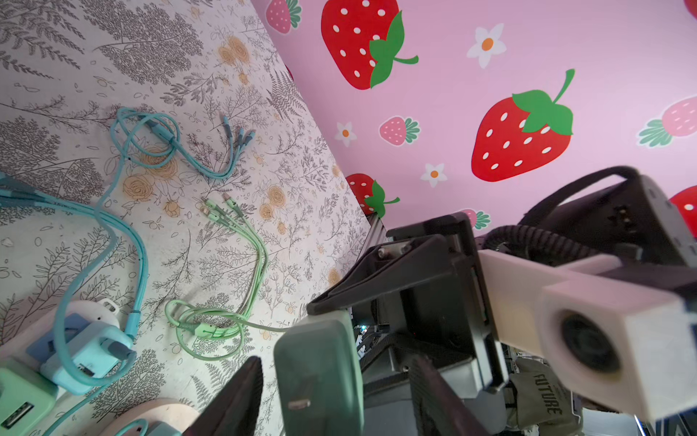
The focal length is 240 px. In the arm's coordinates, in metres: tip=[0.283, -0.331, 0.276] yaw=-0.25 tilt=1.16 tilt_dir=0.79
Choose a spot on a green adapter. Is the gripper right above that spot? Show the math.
Green adapter: pixel (335, 386)
Spot straight below the gripper: (135, 362)
Error right in the image ≈ -0.003 m
Error up in the image ≈ -0.004 m
Image right, in the arm's axes = (cos(yaw), sin(yaw)) = (cos(-0.25), sin(-0.25)) = (0.969, -0.247)
Image up, in the arm's axes = (-sin(yaw), cos(yaw)) = (0.247, 0.969)
Move = error right × image right + error up × image up = -0.003 × (0.969, -0.247) + (-0.004) × (0.247, 0.969) = (-0.004, -0.003) m
Goal = tip + move = (0.283, -0.331) + (-0.004, -0.003) = (0.279, -0.334) m
Length of the move = √((-0.004)² + (-0.003)²) = 0.005 m
Lined up (within 0.02 m)? 0.005 < 0.02, so yes
